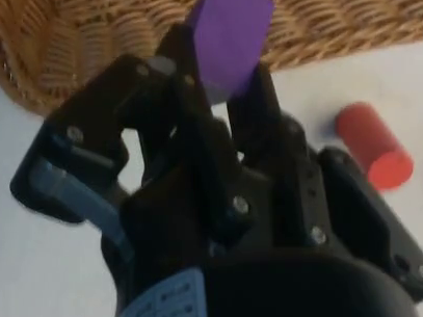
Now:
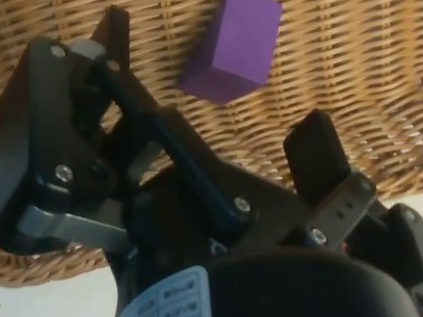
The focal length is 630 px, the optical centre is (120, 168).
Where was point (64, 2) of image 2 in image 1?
out of view
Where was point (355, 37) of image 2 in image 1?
out of view
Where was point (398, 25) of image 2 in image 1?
out of view
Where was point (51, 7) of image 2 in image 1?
out of view
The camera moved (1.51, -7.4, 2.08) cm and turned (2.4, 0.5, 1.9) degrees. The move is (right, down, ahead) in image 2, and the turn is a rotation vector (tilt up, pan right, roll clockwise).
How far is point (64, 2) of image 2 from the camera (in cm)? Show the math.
Same point in image 1: out of view, so can't triangulate
Estimated depth ~ 30.3 cm
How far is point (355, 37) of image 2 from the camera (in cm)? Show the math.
Same point in image 1: out of view, so can't triangulate
Estimated depth ~ 32.8 cm
